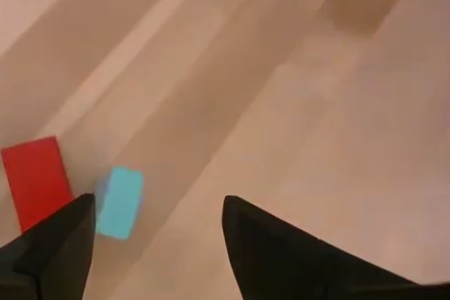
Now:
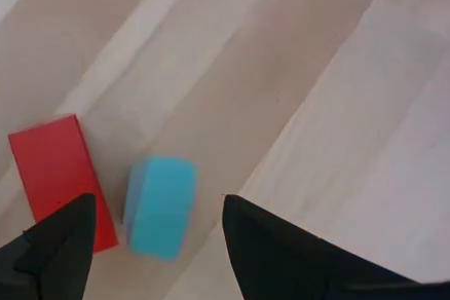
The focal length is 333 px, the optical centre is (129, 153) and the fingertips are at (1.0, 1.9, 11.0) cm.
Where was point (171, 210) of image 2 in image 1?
[127, 208]
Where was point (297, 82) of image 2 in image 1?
[223, 124]
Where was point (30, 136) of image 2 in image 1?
[18, 150]
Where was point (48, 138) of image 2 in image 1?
[33, 153]
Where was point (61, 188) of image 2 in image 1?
[42, 192]
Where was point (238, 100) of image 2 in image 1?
[180, 133]
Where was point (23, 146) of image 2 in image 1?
[12, 158]
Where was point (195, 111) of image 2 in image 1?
[147, 139]
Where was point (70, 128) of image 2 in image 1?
[50, 147]
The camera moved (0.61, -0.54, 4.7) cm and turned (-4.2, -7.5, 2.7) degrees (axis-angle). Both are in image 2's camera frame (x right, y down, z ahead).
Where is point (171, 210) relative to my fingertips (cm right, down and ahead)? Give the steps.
In image 1: (127, 208)
Lens distortion: small
Corrected for the turn = (127, 208) rotated by (4.2, 7.5, -2.7) degrees = (173, 183)
Disparity in y = 183 - 210 = -27 px
Pixels from centre = 183 - 153 = 30 px
Depth = (focal length * move down - pixels from centre * move ahead) / disparity = (333 * (-0.54) - 30 * 4.7) / (-27) = (-179.82 - 141) / (-27) = -320.82 / (-27) = 11.9 cm
Right of the camera = (x - centre x) * depth / focal length = (171 - 129) * 11.9 / 333 = 1.5 cm
Down from the camera = (y - centre y) * depth / focal length = (210 - 153) * 11.9 / 333 = 2.0 cm
From the fingertips = (right, down, depth) - fingertips = (1.5, 2.0, 11.9) - (1.0, 1.9, 11.0) = (0.5, 0.1, 0.9) cm
Between the fingers? maybe
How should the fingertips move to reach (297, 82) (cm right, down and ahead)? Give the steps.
In image 1: (223, 124)
Lens distortion: small
Corrected for the turn = (223, 124) rotated by (4.2, 7.5, -2.7) degrees = (271, 91)
Disparity in x = 271 - 297 = -26 px
Pixels from centre = 271 - 129 = 142 px
Depth = (focal length * move right - pixels from centre * move ahead) / disparity = (333 * 0.61 - 142 * 4.7) / (-26) = (203.13 - 667.4) / (-26) = -464.27 / (-26) = 17.9 cm
Right of the camera = (x - centre x) * depth / focal length = (297 - 129) * 17.9 / 333 = 9.0 cm
Down from the camera = (y - centre y) * depth / focal length = (82 - 153) * 17.9 / 333 = -3.8 cm
From the fingertips = (right, down, depth) - fingertips = (9.0, -3.8, 17.9) - (1.0, 1.9, 11.0) = (8.0, -5.7, 6.9) cm
Between the fingers? no
